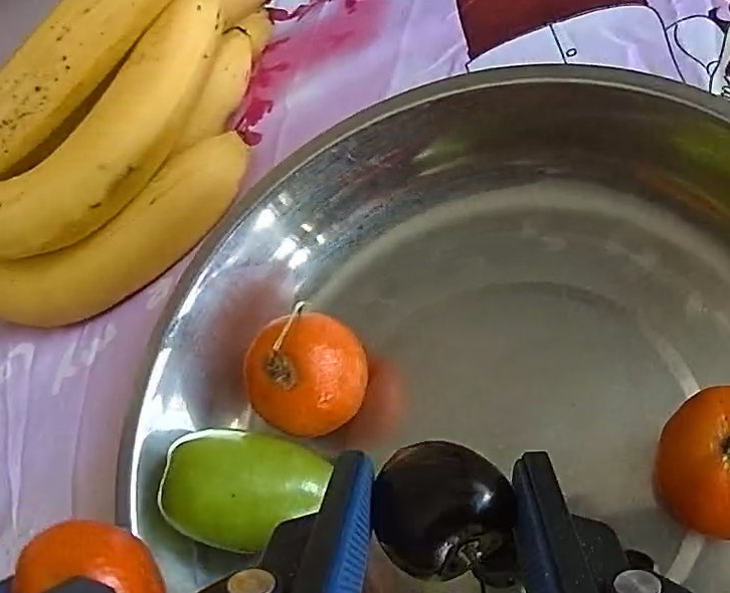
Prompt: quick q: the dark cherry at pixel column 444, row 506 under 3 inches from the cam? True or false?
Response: False

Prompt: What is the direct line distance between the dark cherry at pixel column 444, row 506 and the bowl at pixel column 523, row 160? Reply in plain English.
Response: As the crow flies, the dark cherry at pixel column 444, row 506 to the bowl at pixel column 523, row 160 is 4.7 inches.

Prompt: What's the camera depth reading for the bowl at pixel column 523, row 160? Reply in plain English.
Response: Measured from the camera, the bowl at pixel column 523, row 160 is 7.3 inches away.

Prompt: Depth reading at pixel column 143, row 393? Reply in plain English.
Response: The depth at pixel column 143, row 393 is 7.3 inches.

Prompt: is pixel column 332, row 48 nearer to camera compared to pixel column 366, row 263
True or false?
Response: False

